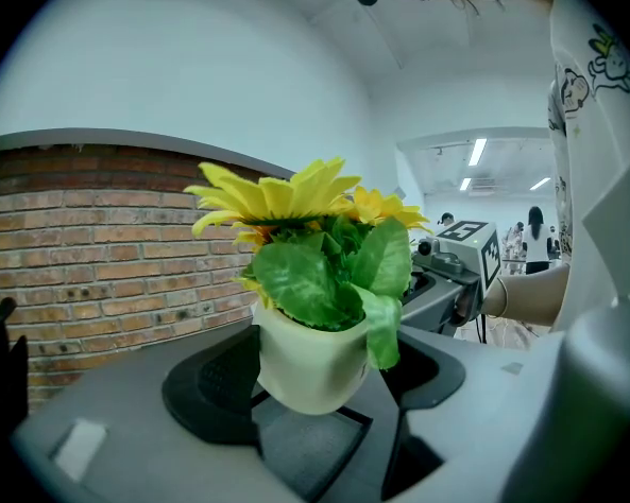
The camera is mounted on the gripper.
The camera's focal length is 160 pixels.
Is it the spot at pixel (438, 168) or the spot at pixel (184, 226) that's farther from the camera? Return JSON.
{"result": "spot at pixel (438, 168)"}

Is it the spot at pixel (377, 394) or the spot at pixel (356, 242) that's farther from the camera? Return JSON.
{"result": "spot at pixel (377, 394)"}

Is it the spot at pixel (331, 187) or the spot at pixel (411, 137) that's farther from the camera? Return JSON.
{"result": "spot at pixel (411, 137)"}

How far back from the lens is the spot at pixel (311, 398) in centimetres? Return JSON.
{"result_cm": 7.3}

